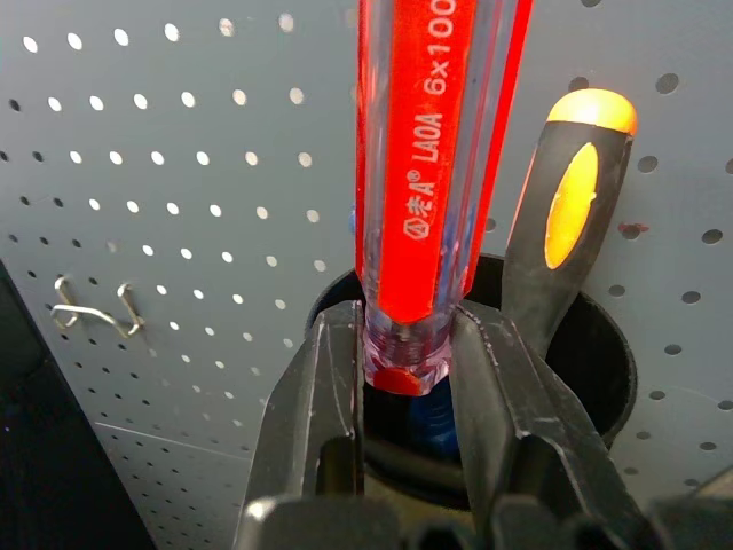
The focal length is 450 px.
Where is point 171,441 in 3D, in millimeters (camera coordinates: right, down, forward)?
(-149, 125, 341)

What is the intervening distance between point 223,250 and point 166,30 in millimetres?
98

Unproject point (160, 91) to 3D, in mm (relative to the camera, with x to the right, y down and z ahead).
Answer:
(-89, -80, 192)

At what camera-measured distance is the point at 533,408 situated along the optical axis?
0.067 m

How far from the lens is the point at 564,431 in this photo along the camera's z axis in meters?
0.064

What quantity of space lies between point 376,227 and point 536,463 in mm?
46

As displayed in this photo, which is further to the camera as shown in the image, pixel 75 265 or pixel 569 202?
pixel 75 265

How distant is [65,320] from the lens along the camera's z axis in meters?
0.296

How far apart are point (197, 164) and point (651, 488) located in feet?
0.909

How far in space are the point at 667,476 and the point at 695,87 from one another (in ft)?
0.610

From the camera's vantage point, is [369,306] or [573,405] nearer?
[573,405]

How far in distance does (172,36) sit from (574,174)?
0.160 meters

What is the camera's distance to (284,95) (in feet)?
0.583

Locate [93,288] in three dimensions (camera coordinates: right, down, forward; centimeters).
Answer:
(-16.5, 0.6, 26.9)

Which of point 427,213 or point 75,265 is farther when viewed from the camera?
point 75,265

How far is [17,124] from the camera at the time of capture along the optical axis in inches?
8.74

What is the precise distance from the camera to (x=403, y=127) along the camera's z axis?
6.9 centimetres

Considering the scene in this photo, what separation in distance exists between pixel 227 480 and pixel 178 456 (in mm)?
44

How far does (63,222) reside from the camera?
0.813 ft

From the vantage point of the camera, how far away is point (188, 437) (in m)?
0.330

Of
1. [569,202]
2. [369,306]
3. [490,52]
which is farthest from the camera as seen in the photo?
[569,202]

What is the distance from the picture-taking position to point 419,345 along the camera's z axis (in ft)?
0.315

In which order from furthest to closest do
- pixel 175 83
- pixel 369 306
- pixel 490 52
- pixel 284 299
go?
pixel 284 299 → pixel 175 83 → pixel 369 306 → pixel 490 52
